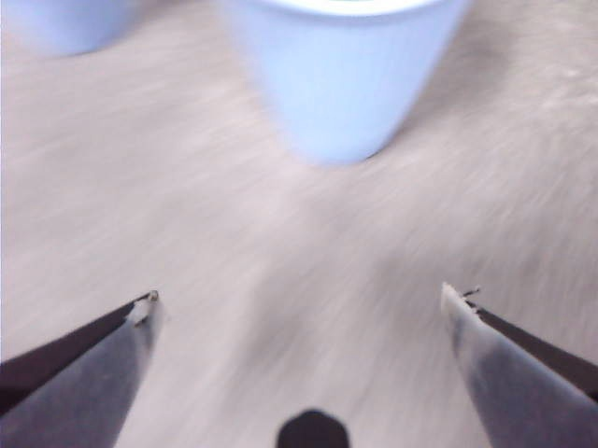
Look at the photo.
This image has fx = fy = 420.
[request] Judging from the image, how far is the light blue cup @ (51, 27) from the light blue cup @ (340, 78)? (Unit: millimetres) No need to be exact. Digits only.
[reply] 162
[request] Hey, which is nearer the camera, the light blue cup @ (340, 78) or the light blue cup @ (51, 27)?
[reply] light blue cup @ (340, 78)
